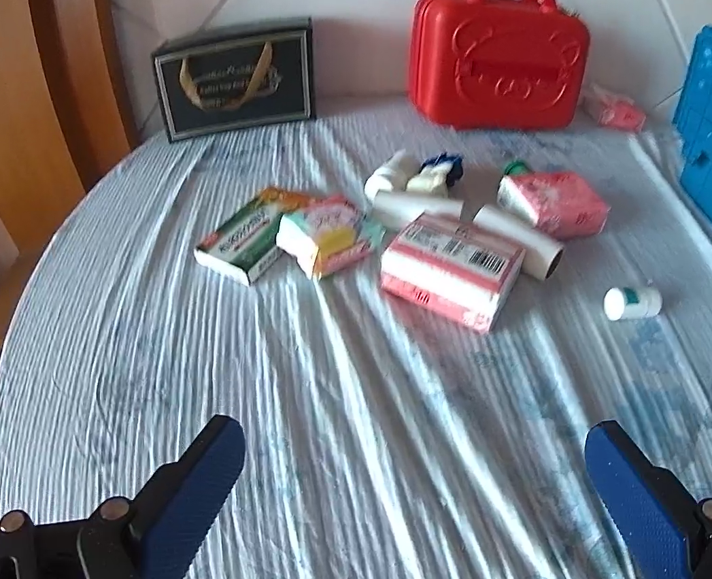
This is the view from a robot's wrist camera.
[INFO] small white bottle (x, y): (633,304)
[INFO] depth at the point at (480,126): 65.8 centimeters.
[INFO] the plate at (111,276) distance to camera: Plate not found.
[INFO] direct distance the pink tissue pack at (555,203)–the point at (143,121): 83.1 centimeters.
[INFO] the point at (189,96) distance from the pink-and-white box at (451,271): 55.6 centimeters.
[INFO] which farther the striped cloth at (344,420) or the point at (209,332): The point at (209,332).
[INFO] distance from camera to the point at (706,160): 44.6 centimeters.
